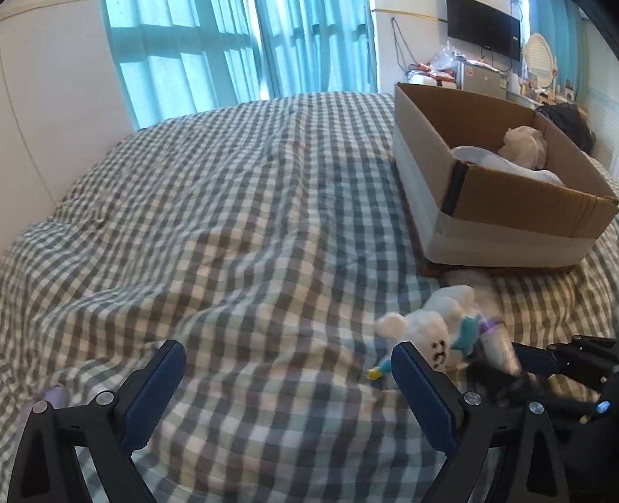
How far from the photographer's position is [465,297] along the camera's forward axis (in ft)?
0.464

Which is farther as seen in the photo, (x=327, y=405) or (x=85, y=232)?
(x=85, y=232)

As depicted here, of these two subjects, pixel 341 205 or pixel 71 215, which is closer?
pixel 341 205

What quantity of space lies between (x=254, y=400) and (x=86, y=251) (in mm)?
284

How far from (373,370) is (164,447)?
0.454 ft

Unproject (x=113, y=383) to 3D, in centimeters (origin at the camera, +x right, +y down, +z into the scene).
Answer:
(-14.5, 9.6, 13.6)

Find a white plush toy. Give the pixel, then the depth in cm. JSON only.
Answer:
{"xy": [426, 327], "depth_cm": 13.5}

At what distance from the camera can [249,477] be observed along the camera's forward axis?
0.101 metres

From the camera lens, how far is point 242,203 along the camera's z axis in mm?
252

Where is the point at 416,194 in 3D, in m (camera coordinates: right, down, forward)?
(0.095, -0.051, 0.218)

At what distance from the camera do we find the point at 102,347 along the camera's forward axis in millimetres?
160

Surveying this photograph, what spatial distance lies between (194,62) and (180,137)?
2.579 feet

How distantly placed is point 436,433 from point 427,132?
0.185 meters

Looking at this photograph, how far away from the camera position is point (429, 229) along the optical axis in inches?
7.28

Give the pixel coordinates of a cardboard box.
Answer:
[525, 208]

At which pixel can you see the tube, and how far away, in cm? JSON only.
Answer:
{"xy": [496, 345], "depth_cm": 13.0}

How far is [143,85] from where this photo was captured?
63.5 cm

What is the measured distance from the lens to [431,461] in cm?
10.3

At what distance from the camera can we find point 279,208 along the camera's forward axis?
0.804ft

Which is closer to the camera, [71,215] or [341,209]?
[341,209]
